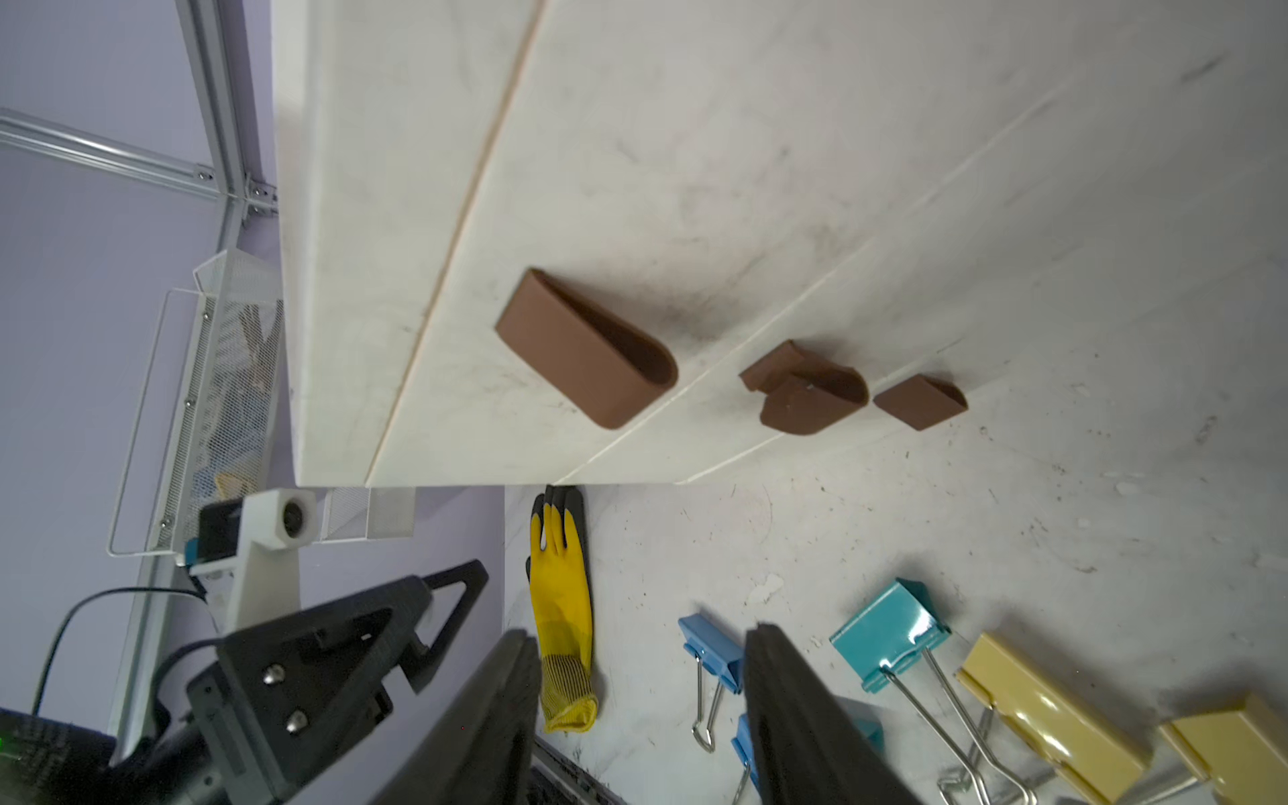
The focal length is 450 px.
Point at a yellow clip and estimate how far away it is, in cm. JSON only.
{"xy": [1093, 756], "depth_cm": 15.6}
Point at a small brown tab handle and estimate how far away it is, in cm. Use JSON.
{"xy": [816, 390], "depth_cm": 13.6}
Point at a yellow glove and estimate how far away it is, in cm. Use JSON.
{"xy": [557, 565], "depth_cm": 50.1}
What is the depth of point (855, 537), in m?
0.246
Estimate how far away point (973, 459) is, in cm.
20.5
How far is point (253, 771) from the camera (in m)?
0.192
